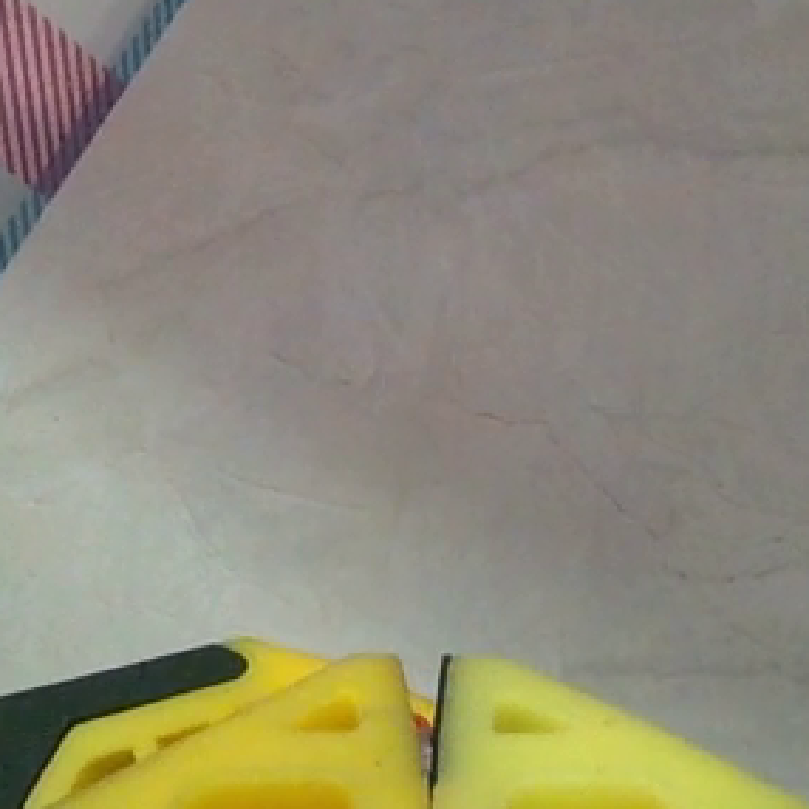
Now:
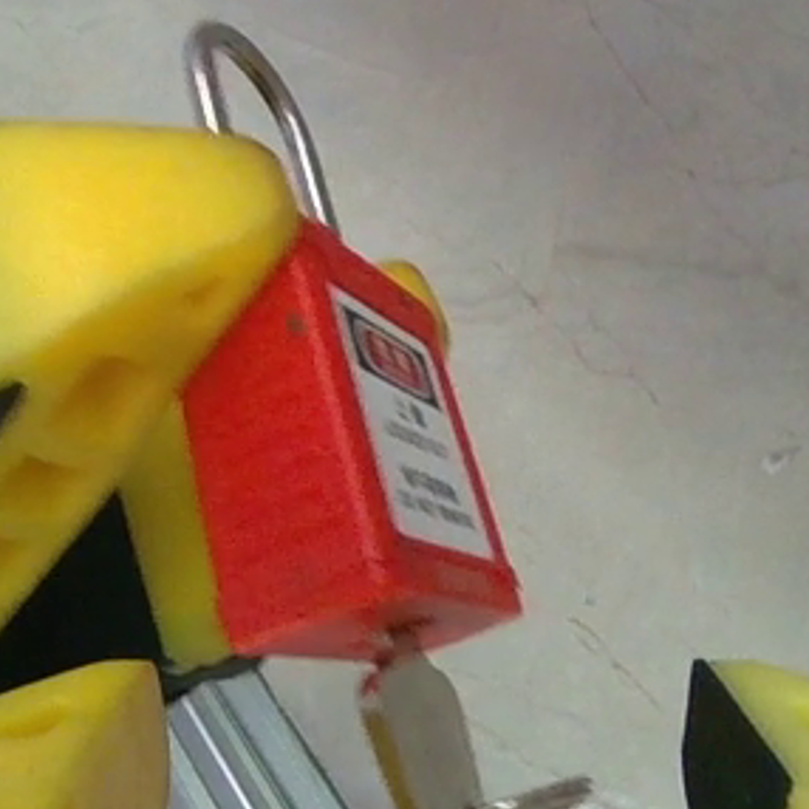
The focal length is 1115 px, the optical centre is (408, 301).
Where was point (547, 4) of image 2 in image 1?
[506, 426]
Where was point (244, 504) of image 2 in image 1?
out of view
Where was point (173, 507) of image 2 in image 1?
out of view
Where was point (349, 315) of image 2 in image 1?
moved
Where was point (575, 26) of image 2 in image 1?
[538, 445]
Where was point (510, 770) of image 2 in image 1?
out of view
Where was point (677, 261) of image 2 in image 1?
[691, 668]
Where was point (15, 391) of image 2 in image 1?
out of view
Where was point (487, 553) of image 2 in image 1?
out of view
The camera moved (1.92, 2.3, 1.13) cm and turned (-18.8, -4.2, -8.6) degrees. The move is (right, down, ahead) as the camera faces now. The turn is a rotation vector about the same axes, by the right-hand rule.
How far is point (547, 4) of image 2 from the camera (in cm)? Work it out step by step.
Same point in image 1: (506, 426)
Lens distortion: small
With the camera's turn undone = (506, 426) rotated by (18.8, 4.2, 8.6) degrees = (599, 77)
Disparity in y = 77 - 4 = 73 px
Pixels from centre = 77 - 301 = -224 px
Depth = (focal length × move down - pixels from centre × move ahead) / disparity = (1115 × 2.3 - (-224) × 1.13) / 73 = (2564.5 - (-253.12)) / 73 = 2817.62 / 73 = 38.6 cm
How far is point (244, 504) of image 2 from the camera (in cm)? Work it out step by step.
Same point in image 1: out of view, so can't triangulate
Depth ≈ 11.6 cm
